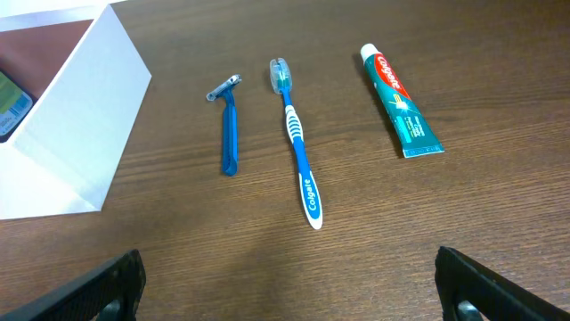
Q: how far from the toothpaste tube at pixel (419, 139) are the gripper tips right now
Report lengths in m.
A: 0.196 meters
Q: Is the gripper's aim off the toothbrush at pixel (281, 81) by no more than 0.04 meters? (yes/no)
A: yes
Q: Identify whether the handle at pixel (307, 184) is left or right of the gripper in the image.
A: right
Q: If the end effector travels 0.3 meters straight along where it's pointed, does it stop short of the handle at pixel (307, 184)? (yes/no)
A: no
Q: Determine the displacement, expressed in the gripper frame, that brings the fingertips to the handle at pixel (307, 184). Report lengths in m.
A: right 0.020 meters, down 0.044 meters, forward 0.134 meters
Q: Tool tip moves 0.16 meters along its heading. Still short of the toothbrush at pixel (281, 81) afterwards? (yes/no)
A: yes
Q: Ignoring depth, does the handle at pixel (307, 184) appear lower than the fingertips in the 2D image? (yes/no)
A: no
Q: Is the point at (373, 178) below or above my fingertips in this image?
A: above
